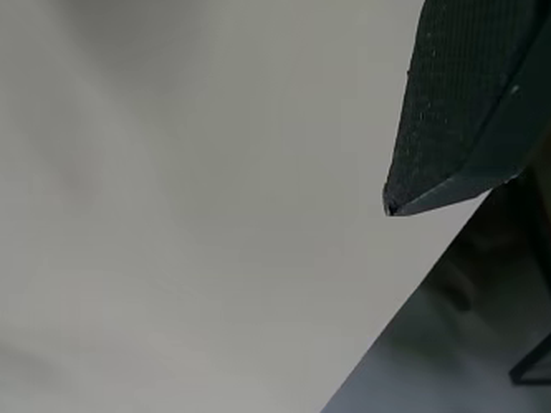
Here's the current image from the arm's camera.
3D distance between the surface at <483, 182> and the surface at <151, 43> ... 91 millimeters
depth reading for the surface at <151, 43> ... 148 millimeters
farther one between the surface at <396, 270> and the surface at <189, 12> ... The surface at <396, 270>
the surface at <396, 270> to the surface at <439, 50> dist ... 155 millimeters
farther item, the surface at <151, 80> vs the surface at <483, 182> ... The surface at <151, 80>
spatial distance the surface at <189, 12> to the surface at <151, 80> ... 20 millimeters
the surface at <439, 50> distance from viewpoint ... 82 millimeters
